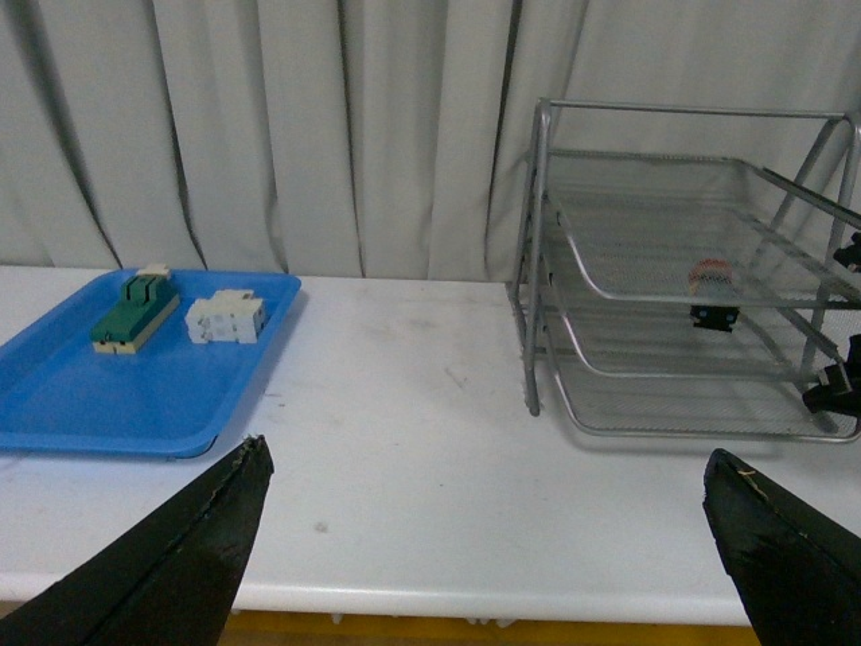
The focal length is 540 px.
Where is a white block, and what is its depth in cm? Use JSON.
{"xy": [225, 319], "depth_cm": 60.5}
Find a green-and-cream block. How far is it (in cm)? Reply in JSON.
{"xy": [136, 314], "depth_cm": 61.2}
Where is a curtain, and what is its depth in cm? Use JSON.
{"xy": [338, 135], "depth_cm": 62.9}
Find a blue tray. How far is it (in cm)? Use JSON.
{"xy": [81, 390], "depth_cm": 53.2}
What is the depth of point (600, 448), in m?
0.473
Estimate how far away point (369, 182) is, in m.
0.661
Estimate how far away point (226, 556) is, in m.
0.084
